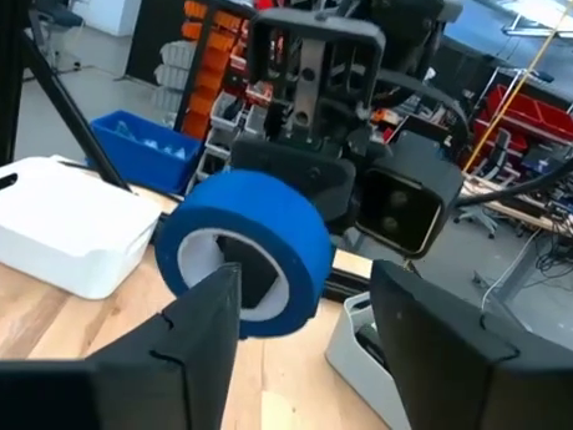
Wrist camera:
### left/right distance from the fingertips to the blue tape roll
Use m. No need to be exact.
Left 0.02 m

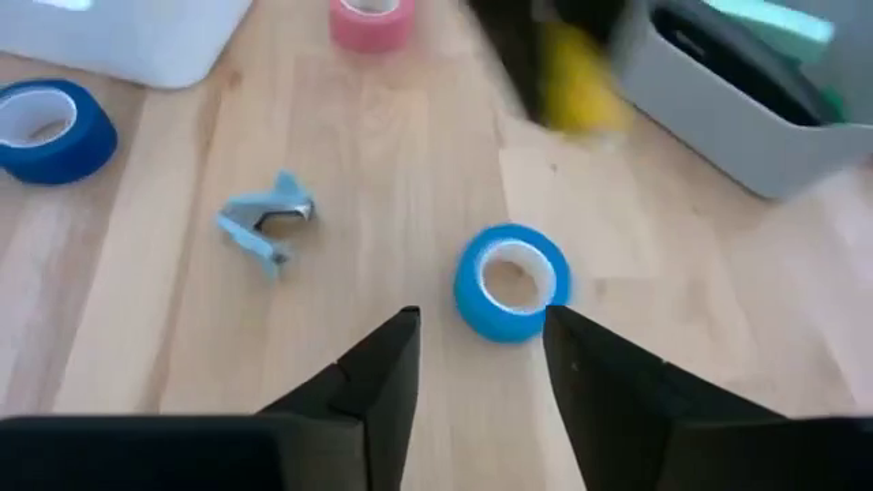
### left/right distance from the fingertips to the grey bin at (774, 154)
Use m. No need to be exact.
Right 0.21 m

